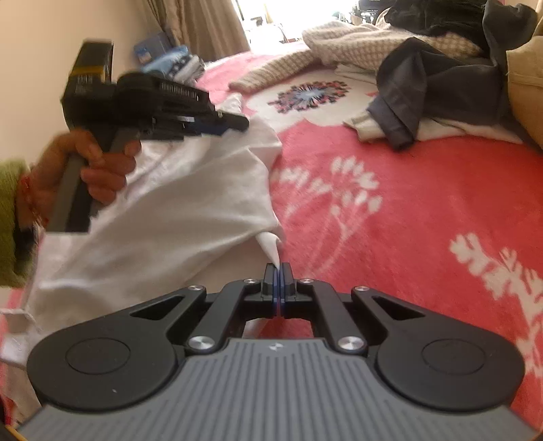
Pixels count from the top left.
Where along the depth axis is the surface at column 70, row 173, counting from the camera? The z-distance from the camera to the surface at column 70, row 173 is 16.9 centimetres.
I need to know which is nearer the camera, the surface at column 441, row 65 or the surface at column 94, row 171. Of the surface at column 441, row 65 and the surface at column 94, row 171, nearest the camera position is the surface at column 94, row 171.
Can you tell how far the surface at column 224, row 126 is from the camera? The camera's distance to the surface at column 224, row 126 comes out to 25.2 centimetres.
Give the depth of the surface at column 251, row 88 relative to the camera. The surface at column 251, row 88 appears at a camera distance of 46.0 centimetres.
